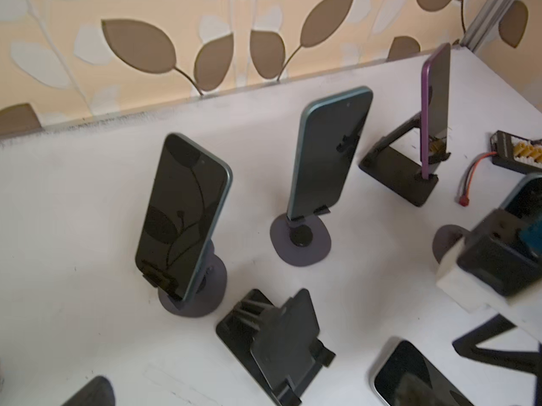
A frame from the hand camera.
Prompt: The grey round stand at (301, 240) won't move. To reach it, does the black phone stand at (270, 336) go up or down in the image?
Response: Up

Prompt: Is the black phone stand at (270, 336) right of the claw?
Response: Yes

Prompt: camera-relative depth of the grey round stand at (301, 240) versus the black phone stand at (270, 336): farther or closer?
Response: Farther

